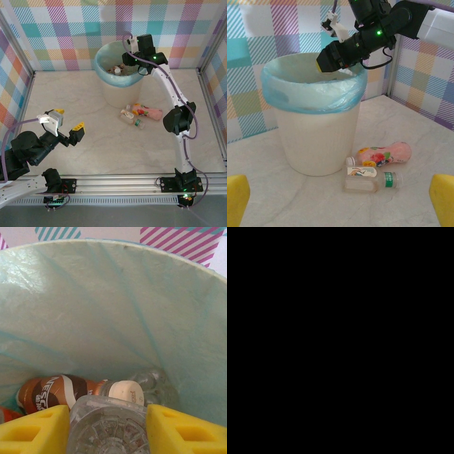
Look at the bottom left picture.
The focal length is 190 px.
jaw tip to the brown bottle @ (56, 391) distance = 11 cm
